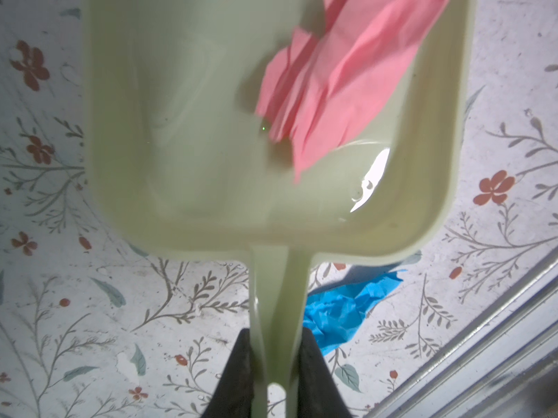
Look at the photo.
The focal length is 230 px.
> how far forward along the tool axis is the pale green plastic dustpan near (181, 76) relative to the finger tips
49 millimetres
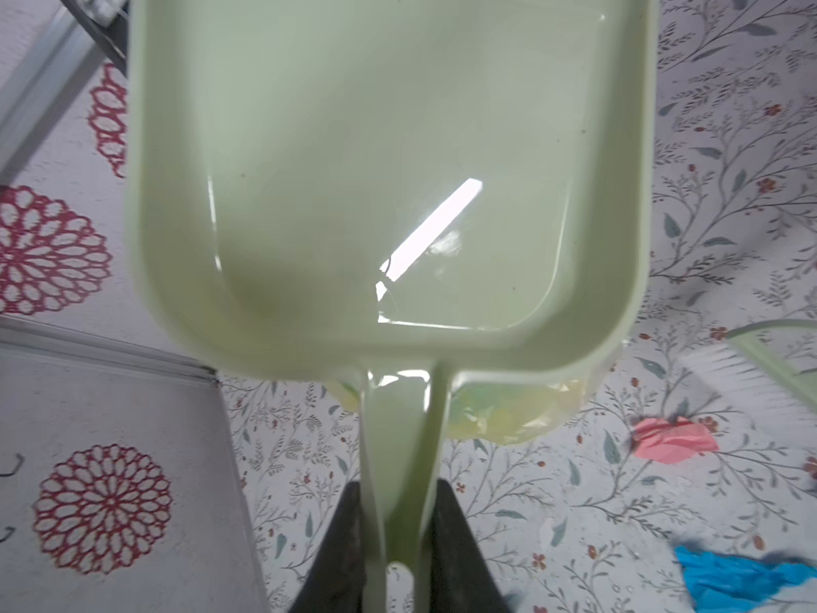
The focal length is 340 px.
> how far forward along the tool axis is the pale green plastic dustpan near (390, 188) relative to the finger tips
33 millimetres
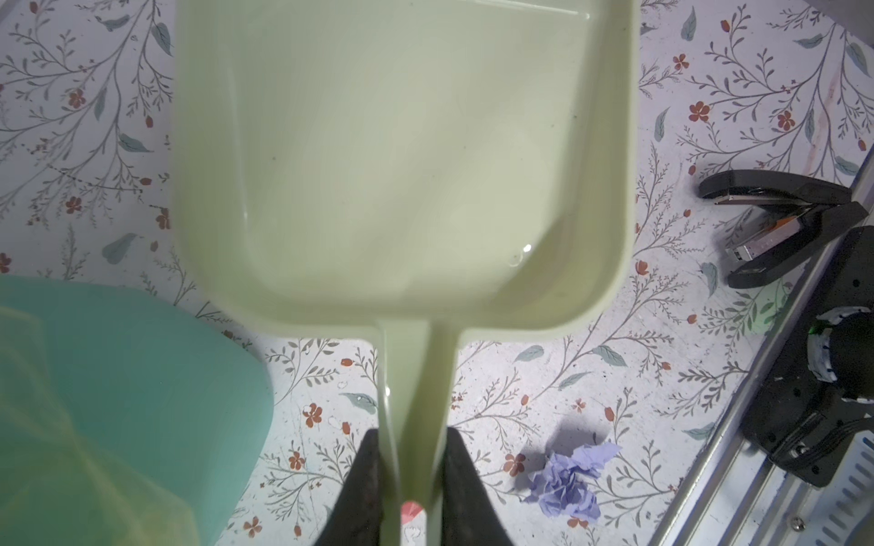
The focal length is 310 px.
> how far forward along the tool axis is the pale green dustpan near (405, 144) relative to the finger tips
48 millimetres
